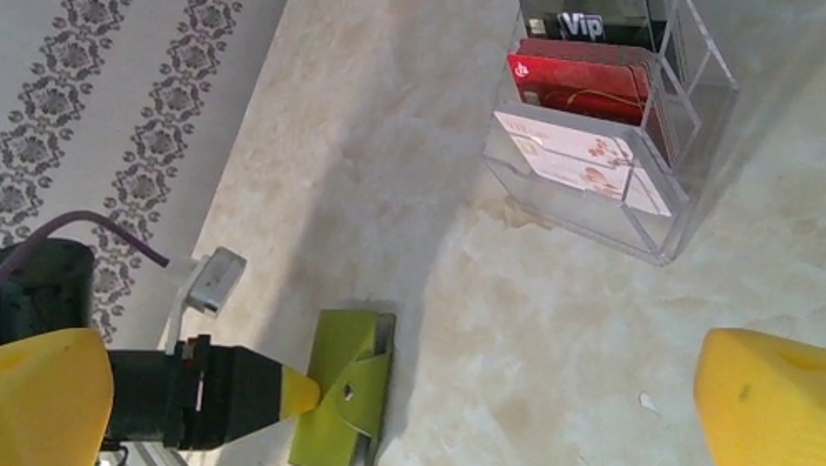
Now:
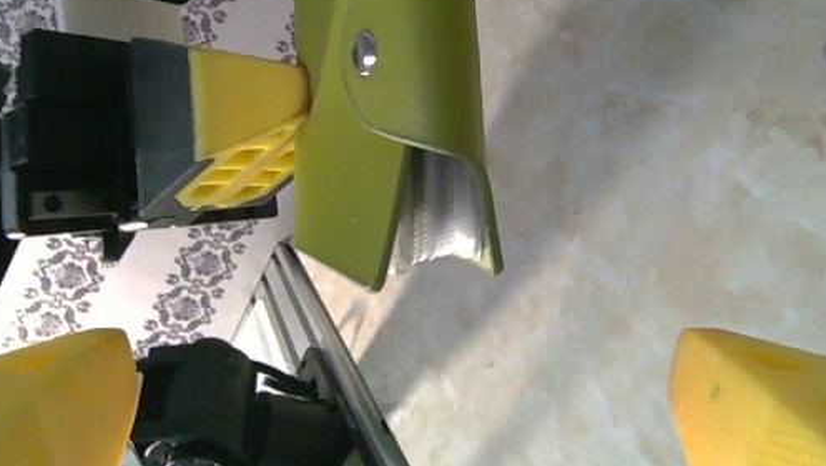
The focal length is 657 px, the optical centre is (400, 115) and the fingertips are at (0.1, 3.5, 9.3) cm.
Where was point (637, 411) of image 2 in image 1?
[419, 441]
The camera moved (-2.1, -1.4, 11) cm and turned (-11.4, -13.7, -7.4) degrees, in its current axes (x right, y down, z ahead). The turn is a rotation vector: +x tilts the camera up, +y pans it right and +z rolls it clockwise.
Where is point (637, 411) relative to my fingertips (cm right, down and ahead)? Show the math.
Match in image 1: (419, 441)
Lens distortion: small
With the camera's turn undone = (419, 441) rotated by (11.4, 13.7, 7.4) degrees = (540, 307)
Shift in y = 307 - 411 = -104 px
Pixels from centre = 307 - 115 = 192 px
Depth = (focal length * move down - pixels from centre * move ahead) / shift = (657 * (-1.4) - 192 * 11) / (-104) = (-919.8 - 2112) / (-104) = -3031.8 / (-104) = 29.2 cm
Right of the camera ~ 10.6 cm
Down from the camera ~ 13.3 cm
Offset = (right, down, depth) - fingertips = (10.6, 13.3, 29.2) - (0.1, 3.5, 9.3) = (10.5, 9.8, 19.9) cm
Between the fingers? no
